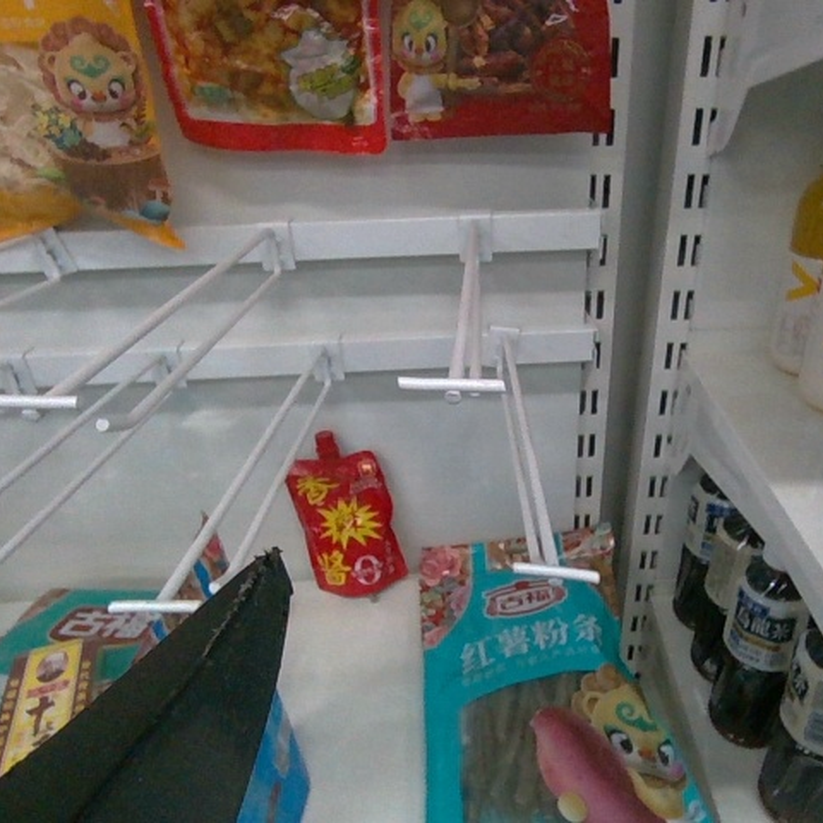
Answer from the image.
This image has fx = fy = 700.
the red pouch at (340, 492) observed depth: 657 millimeters
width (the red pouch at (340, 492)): 89 millimeters
